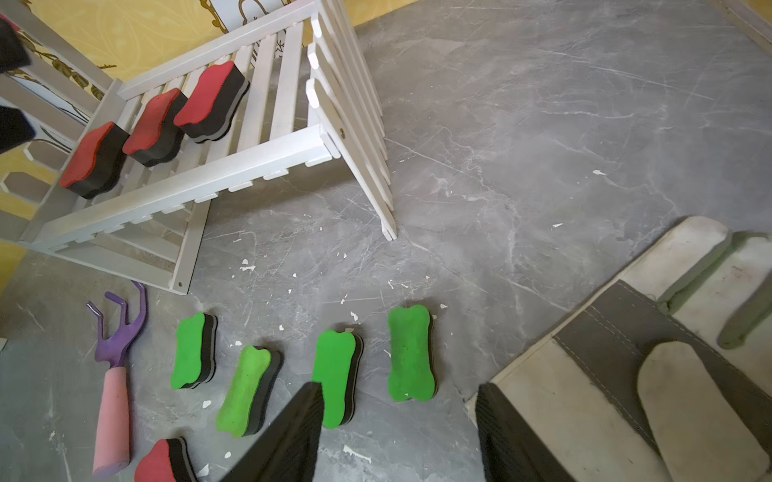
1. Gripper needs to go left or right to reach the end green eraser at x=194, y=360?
Left
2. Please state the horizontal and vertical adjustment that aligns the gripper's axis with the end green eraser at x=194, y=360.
8.4 in left; 5.6 in down
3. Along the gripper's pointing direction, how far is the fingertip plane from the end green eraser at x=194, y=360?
5.5 in
